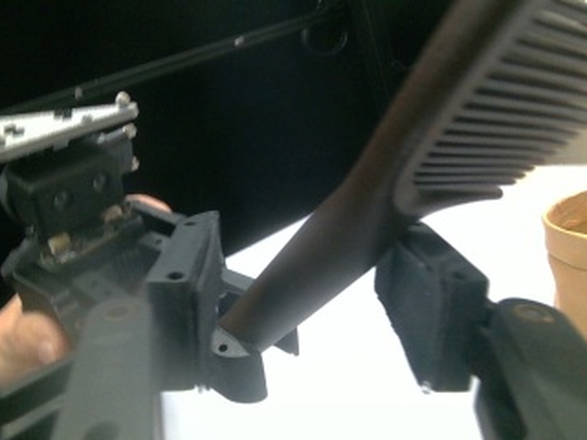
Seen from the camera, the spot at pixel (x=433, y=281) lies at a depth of 0.07 meters.
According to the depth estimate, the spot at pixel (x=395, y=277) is 0.09 meters from the camera.
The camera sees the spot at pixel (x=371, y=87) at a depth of 1.58 meters.
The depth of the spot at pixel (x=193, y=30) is 1.20 meters.
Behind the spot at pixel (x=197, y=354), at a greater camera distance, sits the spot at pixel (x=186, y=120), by 1.14 meters.
